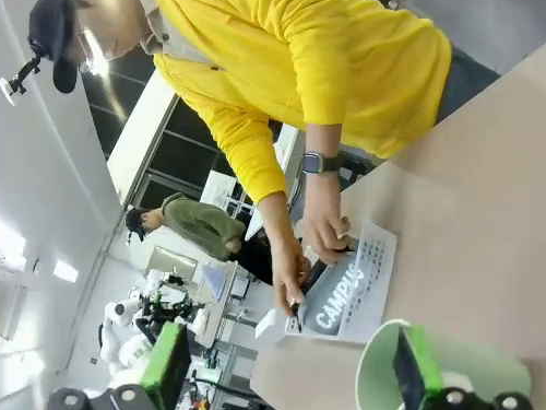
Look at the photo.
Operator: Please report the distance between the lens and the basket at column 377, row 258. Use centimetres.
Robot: 62.7 centimetres.
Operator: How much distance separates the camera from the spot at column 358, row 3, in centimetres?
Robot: 70.2 centimetres.
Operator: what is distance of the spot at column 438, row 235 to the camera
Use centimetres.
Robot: 60.4 centimetres.
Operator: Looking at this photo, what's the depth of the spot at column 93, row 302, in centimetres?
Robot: 557.8 centimetres.
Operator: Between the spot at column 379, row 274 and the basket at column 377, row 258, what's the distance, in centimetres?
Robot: 2.7 centimetres.
